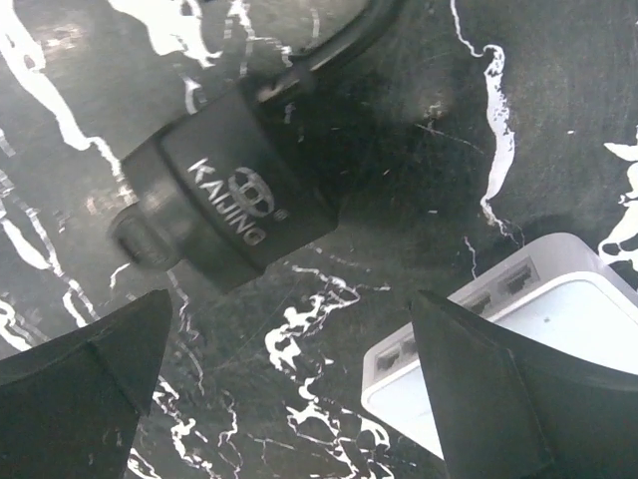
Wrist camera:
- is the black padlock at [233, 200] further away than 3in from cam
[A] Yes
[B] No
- [A] Yes
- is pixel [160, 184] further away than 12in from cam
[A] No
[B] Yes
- [A] No
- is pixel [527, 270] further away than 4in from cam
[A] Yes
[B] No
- [A] Yes
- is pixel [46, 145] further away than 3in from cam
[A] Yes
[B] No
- [A] Yes
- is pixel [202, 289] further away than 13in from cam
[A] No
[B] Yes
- [A] No
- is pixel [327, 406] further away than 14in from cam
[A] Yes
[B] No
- [B] No
